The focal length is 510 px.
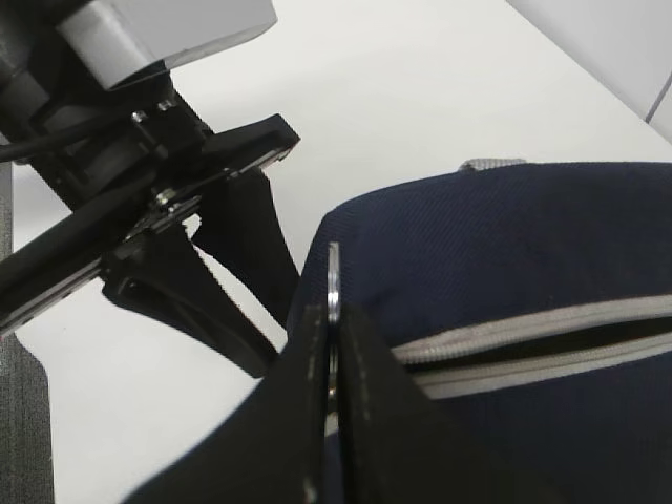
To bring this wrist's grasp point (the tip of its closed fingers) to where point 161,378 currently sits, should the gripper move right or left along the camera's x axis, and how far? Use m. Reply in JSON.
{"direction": "left", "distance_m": 0.129}

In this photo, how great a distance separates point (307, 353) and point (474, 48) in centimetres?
60.1

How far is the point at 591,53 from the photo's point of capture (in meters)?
0.586

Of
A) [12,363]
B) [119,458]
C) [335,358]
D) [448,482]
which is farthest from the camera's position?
[12,363]

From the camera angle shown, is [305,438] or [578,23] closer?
[305,438]

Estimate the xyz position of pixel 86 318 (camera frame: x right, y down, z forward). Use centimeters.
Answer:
(-20.1, 6.9, 41.4)

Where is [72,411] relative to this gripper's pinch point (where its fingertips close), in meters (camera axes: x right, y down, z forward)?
(-0.187, 0.101, 0.248)

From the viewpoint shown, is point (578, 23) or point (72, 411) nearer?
point (72, 411)

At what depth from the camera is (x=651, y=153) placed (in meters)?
0.499

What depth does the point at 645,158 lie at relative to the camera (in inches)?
19.54

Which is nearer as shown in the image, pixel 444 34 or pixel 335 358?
pixel 335 358

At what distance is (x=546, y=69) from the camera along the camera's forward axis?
587 mm

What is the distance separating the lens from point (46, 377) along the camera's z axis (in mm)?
386

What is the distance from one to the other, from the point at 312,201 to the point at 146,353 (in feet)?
0.636

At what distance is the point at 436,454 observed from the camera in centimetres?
6.5

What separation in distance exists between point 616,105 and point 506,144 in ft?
0.437

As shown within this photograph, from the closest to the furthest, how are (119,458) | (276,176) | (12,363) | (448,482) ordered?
(448,482) → (119,458) → (276,176) → (12,363)

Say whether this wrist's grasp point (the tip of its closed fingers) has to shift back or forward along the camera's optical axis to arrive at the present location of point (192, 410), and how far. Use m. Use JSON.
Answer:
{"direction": "forward", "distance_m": 0.244}

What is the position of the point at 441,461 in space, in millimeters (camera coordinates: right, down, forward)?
(13, 28, 63)

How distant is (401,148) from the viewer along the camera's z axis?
0.522 meters

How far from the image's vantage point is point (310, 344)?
0.096 meters

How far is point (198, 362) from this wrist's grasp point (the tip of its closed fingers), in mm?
294

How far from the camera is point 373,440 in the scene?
0.224 ft

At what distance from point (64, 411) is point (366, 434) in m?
0.373

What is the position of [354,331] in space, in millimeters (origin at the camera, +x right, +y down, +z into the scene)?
(3, 19, 101)

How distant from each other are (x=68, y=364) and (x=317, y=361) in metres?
0.368

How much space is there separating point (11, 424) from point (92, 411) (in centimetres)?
97.6
